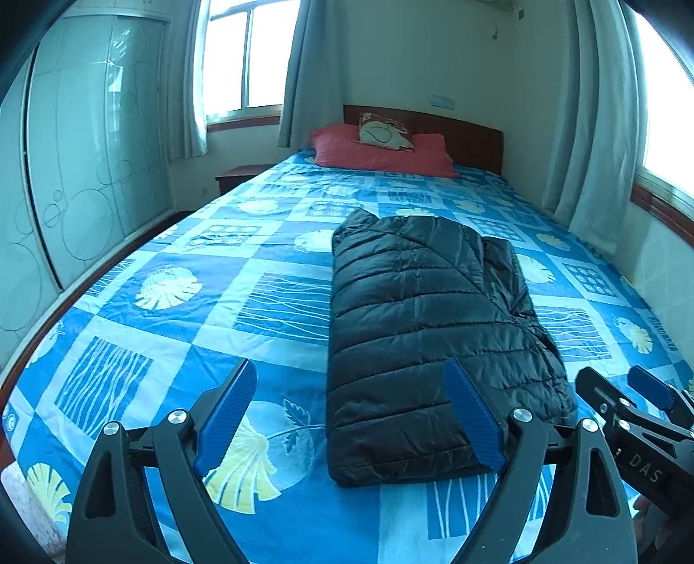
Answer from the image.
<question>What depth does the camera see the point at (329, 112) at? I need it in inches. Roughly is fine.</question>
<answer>59 in</answer>
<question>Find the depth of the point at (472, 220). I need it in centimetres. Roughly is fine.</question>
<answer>75 cm</answer>
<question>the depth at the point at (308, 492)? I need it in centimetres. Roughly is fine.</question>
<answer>18 cm</answer>
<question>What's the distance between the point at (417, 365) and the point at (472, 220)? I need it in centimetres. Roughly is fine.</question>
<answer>69 cm</answer>
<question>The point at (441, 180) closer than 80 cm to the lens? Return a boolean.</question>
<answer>false</answer>
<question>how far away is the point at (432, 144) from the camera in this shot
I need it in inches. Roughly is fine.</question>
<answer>55 in</answer>
